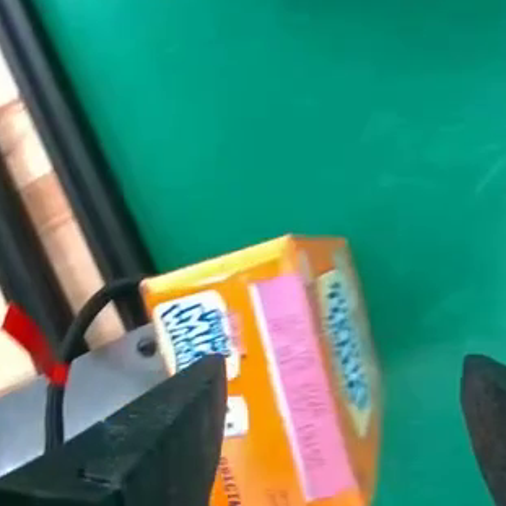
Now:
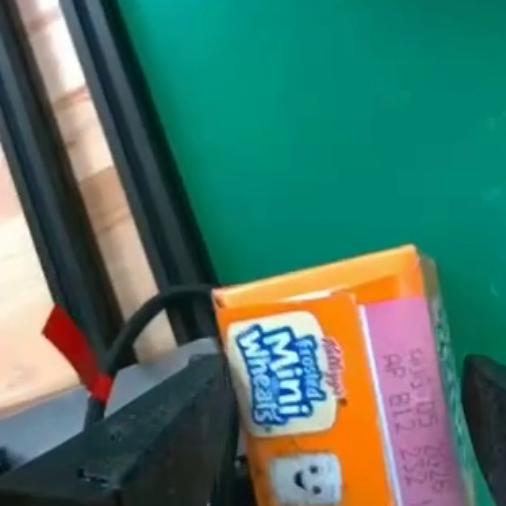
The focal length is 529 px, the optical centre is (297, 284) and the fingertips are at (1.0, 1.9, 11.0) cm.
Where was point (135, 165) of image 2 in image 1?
[74, 170]
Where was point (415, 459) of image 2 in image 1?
[300, 394]
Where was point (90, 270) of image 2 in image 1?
[37, 269]
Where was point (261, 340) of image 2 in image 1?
[179, 316]
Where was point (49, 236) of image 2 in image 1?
out of view
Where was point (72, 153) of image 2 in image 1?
[11, 161]
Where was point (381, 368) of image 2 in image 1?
[270, 329]
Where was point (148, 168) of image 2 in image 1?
[86, 173]
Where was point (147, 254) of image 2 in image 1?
[91, 252]
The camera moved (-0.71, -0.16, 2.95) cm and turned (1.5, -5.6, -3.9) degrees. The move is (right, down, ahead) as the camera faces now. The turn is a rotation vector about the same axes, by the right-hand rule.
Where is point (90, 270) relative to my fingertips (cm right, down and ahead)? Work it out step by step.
Match in image 1: (37, 269)
Lens distortion: small, but there's too little parallax to triangulate reliably
Depth: about 23.1 cm
Right of the camera = (x - centre x) * depth / focal length = (90 - 297) * 23.1 / 529 = -9.0 cm
Down from the camera = (y - centre y) * depth / focal length = (270 - 284) * 23.1 / 529 = -0.6 cm
From the fingertips = (right, down, depth) - fingertips = (-9.0, -0.6, 23.1) - (1.0, 1.9, 11.0) = (-10.0, -2.5, 12.1) cm
Between the fingers? no
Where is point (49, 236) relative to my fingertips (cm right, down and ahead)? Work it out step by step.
Match in image 1: out of view, so can't triangulate
Depth: about 23.3 cm
Right of the camera = (x - centre x) * depth / focal length = (49 - 297) * 23.3 / 529 = -10.9 cm
Down from the camera = (y - centre y) * depth / focal length = (236 - 284) * 23.3 / 529 = -2.1 cm
From the fingertips = (right, down, depth) - fingertips = (-10.9, -2.1, 23.3) - (1.0, 1.9, 11.0) = (-11.9, -4.0, 12.3) cm
Between the fingers? no
